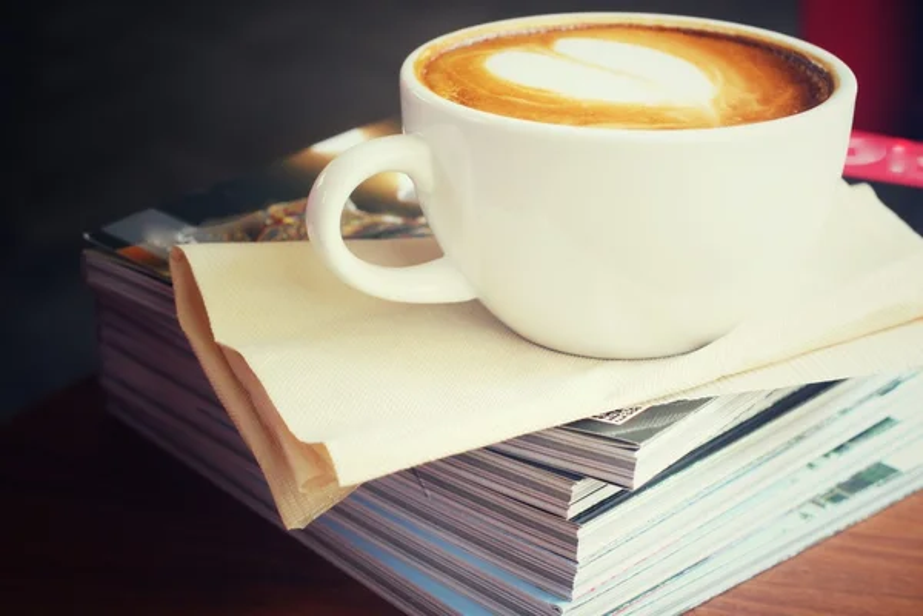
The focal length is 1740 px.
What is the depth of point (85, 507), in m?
0.448
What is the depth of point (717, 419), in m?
0.393
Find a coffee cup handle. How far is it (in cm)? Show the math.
Location: (331, 214)
Endpoints: (345, 151), (416, 302)
Apparent size = sqrt((416 - 345)**2 + (302 - 151)**2) = 167 px
True size ~ 3.9 cm
Depth = focal length * true size / apparent size = 1740 * 3.9 / 167 = 40.6 cm
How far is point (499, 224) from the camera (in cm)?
39.6
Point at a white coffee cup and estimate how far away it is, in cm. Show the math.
Location: (597, 213)
Endpoints: (306, 222), (833, 199)
Apparent size = sqrt((833 - 306)**2 + (222 - 199)**2) = 528 px
True size ~ 11.9 cm
Depth = focal length * true size / apparent size = 1740 * 11.9 / 528 = 39.2 cm
